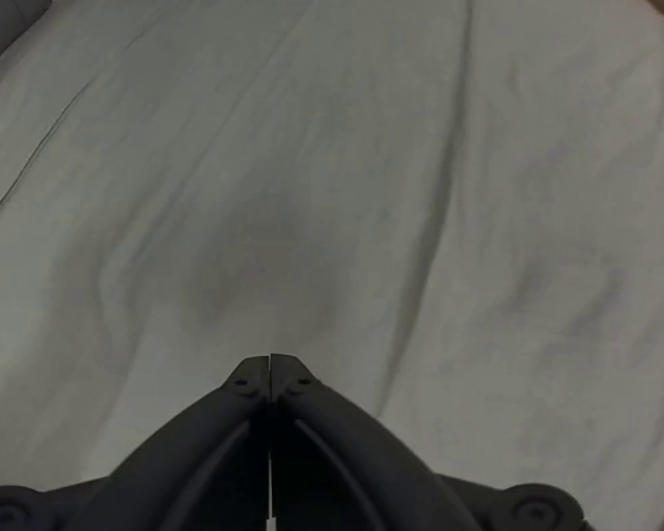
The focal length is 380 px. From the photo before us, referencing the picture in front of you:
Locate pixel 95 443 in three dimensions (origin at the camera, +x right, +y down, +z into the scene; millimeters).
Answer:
(-163, 137, 225)

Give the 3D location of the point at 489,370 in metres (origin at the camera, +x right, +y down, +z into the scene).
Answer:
(0.100, 0.068, 0.230)

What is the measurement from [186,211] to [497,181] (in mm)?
257

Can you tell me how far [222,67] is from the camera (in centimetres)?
39.1

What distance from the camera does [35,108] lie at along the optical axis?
43.2 cm

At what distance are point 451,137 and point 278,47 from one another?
0.236 meters

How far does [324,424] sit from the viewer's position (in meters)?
0.080

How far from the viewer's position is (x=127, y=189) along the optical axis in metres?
0.325

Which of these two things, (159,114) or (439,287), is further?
(159,114)

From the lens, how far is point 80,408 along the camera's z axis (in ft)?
0.778

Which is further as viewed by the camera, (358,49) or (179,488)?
(358,49)

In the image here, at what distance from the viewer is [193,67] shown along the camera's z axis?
0.401 metres

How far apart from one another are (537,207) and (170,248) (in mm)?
292

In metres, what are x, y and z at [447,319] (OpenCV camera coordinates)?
(0.076, 0.036, 0.247)

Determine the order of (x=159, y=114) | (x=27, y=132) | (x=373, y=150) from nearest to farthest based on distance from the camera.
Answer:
1. (x=373, y=150)
2. (x=159, y=114)
3. (x=27, y=132)

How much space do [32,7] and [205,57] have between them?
889 millimetres

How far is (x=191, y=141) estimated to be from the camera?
342 millimetres

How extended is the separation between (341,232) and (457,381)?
5.19 inches

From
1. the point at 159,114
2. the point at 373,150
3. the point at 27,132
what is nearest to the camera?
the point at 373,150

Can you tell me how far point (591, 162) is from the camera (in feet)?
0.925

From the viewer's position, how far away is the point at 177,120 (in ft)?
1.179

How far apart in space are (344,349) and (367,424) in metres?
0.167

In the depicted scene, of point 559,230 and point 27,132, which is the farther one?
point 27,132
